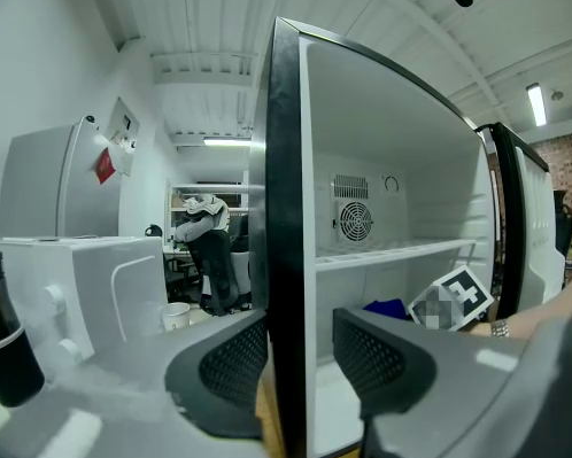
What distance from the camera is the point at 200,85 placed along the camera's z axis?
163.8cm

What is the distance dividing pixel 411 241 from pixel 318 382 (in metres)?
0.37

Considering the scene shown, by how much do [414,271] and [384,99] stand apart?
397 mm

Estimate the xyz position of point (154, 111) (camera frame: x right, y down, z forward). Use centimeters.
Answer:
(-173.4, -149.2, 170.5)

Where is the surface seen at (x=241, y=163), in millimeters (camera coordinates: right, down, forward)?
(-942, -1372, 3477)

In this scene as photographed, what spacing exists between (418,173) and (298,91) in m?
0.40

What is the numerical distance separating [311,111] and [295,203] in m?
0.17

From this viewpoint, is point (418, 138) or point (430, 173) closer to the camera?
point (418, 138)

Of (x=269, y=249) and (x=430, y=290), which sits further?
(x=430, y=290)

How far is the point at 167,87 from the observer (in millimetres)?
1619

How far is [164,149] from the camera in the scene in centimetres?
252.0

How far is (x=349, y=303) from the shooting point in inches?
13.65

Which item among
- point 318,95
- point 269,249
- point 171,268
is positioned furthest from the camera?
point 171,268

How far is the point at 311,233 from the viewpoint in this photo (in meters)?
0.10

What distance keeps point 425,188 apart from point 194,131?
11.978 feet

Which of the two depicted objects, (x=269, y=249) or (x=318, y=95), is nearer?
(x=269, y=249)

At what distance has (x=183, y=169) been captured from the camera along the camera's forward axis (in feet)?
10.73

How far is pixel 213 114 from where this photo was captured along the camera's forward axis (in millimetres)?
2391

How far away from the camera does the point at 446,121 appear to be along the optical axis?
0.562ft

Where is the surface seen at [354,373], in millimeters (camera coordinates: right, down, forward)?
(34, 76, 71)

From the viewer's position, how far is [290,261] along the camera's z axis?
0.314 feet

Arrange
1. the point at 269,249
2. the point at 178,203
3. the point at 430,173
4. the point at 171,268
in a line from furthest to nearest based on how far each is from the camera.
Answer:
the point at 178,203
the point at 171,268
the point at 430,173
the point at 269,249

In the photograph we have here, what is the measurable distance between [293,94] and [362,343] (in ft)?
0.49
